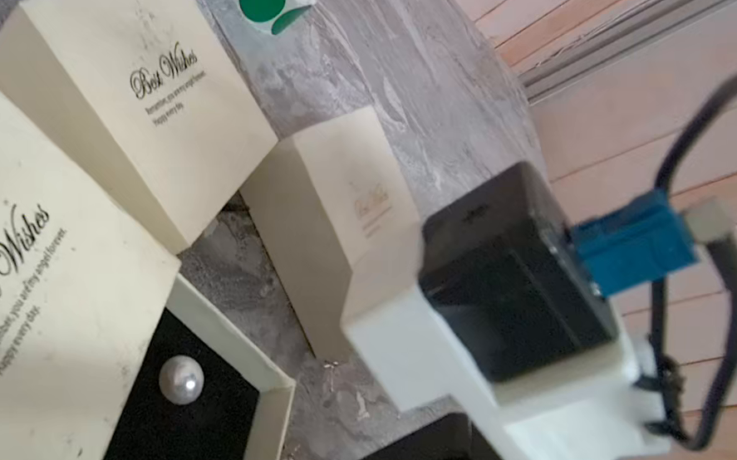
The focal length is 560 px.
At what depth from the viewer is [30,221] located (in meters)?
0.119

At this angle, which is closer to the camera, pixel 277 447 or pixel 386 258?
pixel 386 258

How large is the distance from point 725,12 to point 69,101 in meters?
0.859

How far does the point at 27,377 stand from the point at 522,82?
2.889 ft

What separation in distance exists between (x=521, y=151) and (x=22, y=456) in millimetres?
679

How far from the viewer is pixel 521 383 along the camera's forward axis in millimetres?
122

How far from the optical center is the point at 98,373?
0.398 feet

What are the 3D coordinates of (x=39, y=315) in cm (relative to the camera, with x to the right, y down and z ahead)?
(-7.5, 1.8, 11.3)

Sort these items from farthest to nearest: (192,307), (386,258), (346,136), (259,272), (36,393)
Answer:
(346,136) > (259,272) > (192,307) > (386,258) > (36,393)

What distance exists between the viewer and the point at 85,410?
0.377 feet

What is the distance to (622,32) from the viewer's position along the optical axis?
2.836 ft

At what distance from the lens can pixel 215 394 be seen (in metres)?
0.173

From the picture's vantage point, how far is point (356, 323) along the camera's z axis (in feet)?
0.393

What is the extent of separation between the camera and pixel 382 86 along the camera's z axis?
43.6 cm

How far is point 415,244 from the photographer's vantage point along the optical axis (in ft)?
0.430

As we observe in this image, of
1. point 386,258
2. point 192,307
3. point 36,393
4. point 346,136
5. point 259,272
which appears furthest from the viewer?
point 346,136

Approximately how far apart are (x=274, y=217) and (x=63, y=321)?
135 millimetres

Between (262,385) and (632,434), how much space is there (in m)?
0.105

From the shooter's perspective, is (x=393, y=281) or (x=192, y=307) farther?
(x=192, y=307)

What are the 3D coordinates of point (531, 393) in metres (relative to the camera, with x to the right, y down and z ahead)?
(0.030, 0.031, 0.120)

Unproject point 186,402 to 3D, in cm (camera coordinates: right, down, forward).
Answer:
(-5.3, 4.7, 15.3)

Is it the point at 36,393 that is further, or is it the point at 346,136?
the point at 346,136

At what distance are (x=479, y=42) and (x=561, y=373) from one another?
64.6cm
